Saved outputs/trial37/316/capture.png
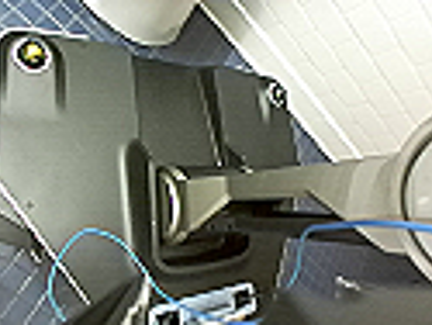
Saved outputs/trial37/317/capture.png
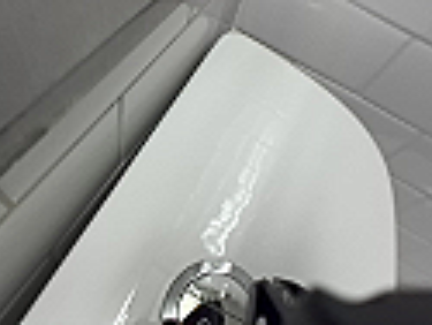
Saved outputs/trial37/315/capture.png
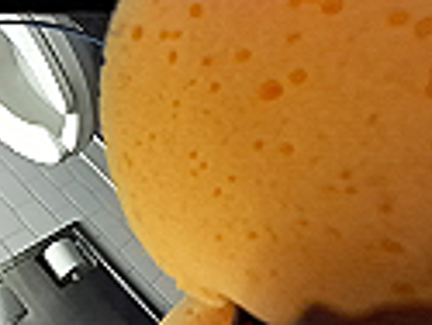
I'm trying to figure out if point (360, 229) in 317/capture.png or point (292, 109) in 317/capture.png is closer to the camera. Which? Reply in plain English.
Point (360, 229) in 317/capture.png is nearer the lens.
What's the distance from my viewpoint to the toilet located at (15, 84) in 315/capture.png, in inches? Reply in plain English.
It's roughly 31.1 inches from the lens.
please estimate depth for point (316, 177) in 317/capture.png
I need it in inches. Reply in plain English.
Looks like 10.1 inches.
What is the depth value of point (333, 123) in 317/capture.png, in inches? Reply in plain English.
10.4 inches from the camera.
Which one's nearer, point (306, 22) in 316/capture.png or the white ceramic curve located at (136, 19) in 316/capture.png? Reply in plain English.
Should be the white ceramic curve located at (136, 19) in 316/capture.png.
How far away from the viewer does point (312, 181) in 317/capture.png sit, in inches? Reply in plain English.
About 10.1 inches from the camera.
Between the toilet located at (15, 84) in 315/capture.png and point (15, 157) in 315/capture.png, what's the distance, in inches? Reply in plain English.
Best guess: 17.8 inches.
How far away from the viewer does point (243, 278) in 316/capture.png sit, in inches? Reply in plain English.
Point (243, 278) in 316/capture.png sits about 23.5 inches away.
